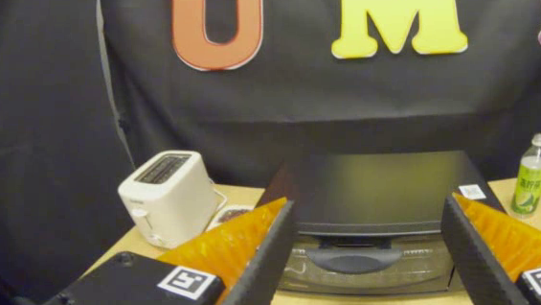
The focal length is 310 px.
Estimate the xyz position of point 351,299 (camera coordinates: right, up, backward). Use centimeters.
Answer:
(10.0, -27.6, -42.9)

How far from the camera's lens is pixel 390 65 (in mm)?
676

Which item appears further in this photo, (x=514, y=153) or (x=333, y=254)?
(x=514, y=153)

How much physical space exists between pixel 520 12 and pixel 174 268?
0.878 m

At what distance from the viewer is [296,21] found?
706 millimetres

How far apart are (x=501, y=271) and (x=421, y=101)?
703 millimetres

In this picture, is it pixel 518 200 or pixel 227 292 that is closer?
pixel 227 292

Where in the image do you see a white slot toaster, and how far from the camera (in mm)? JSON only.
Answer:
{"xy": [167, 195], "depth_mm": 549}

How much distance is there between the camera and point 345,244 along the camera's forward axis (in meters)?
0.343

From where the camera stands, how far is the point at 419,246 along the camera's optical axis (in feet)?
1.037

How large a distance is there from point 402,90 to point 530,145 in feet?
1.405

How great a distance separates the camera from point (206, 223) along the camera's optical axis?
0.673 metres

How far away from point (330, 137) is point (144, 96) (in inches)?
23.60

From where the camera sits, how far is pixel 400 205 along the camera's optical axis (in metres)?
0.371

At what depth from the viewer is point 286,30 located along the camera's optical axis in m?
0.719

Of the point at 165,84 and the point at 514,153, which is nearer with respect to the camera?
the point at 514,153

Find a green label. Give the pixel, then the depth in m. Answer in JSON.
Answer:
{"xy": [531, 177], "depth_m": 0.420}

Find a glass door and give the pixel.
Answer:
[413, 275]

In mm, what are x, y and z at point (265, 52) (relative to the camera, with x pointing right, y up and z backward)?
(-20, 287, -753)

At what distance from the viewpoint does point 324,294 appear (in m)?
0.436
